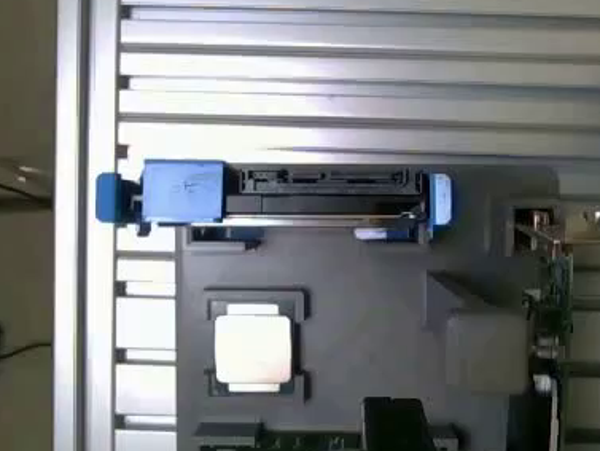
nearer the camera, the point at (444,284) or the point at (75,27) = the point at (444,284)
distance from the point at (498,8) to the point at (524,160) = 0.087 metres
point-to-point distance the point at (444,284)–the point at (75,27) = 0.256 metres
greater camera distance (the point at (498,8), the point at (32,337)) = the point at (32,337)
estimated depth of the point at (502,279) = 0.347 metres
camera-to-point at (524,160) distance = 0.353 metres
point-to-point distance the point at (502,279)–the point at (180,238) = 0.184 metres
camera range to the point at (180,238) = 0.362 metres
